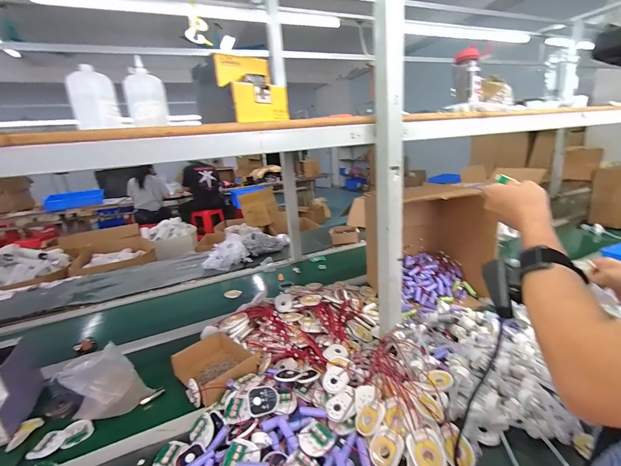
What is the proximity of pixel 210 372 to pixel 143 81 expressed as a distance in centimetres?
76.1

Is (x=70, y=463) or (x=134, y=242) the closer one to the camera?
(x=70, y=463)

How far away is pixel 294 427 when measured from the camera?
0.513m

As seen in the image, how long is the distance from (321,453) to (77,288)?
144.0 cm

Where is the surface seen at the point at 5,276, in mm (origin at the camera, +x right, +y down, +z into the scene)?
(-2066, 296, 2007)

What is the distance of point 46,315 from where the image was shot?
42.96 inches

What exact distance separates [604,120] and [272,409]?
1.249m

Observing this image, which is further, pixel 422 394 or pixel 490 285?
pixel 422 394

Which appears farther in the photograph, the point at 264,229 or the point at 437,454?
the point at 264,229

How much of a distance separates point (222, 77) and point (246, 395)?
2.013ft

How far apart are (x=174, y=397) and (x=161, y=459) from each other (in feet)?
0.610

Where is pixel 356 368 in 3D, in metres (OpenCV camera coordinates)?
(0.097, 0.290, 0.631)

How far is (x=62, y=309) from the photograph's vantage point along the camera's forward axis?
1118 millimetres

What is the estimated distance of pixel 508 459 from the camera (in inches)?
17.97

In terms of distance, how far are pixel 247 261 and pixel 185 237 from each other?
5.106 feet

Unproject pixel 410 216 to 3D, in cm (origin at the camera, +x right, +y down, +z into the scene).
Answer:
(35.8, -6.0, 106.3)

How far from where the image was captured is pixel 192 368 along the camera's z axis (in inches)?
29.01

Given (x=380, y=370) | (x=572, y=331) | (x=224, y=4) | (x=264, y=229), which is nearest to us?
(x=572, y=331)

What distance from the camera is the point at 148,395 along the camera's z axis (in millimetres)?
658

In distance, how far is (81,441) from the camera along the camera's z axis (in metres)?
0.570

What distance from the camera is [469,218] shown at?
3.429 ft

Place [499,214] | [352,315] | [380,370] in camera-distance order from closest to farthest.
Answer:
[499,214] → [380,370] → [352,315]

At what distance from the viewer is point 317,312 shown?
31.13 inches
